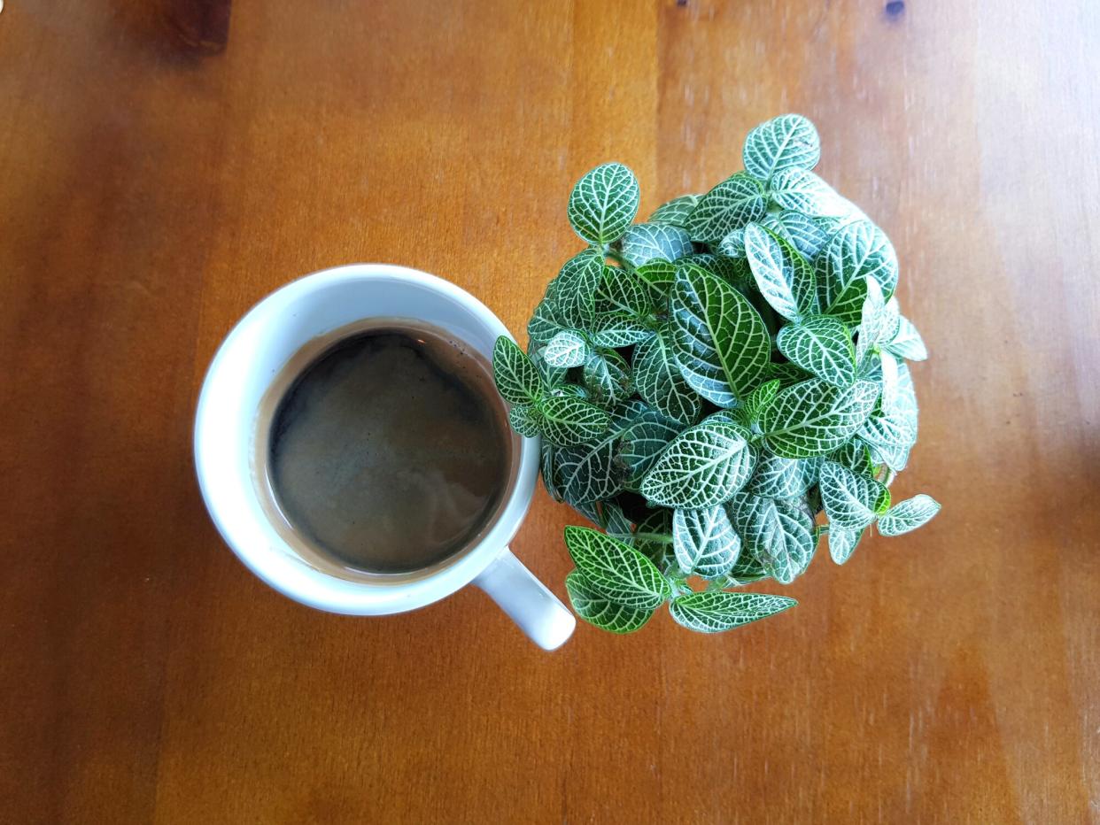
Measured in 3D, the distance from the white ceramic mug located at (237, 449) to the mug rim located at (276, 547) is 30 mm.
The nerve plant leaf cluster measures 120 mm across.
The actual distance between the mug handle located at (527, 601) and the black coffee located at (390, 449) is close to 72 mm.
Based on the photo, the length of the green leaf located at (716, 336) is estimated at 32 mm.
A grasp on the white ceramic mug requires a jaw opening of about 90 mm.
